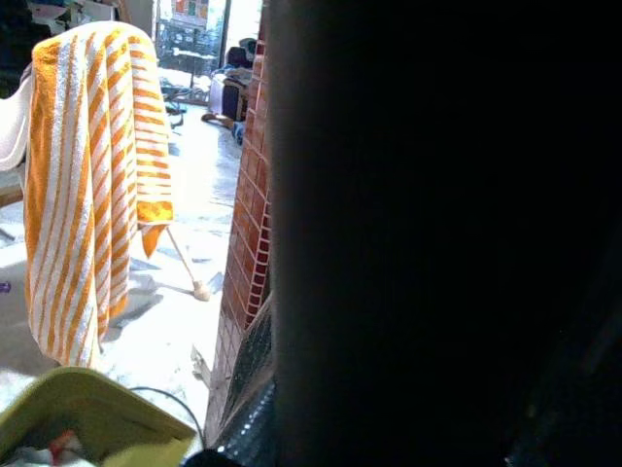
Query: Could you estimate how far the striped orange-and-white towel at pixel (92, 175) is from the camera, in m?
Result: 0.873 m
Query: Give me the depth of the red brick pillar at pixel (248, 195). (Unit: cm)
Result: 60.4 cm
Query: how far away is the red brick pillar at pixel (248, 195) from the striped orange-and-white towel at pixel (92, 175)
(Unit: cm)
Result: 47.8 cm
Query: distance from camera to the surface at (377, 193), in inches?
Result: 2.3 in
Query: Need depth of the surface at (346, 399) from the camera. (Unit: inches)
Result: 2.6 in
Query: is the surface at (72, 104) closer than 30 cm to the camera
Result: no
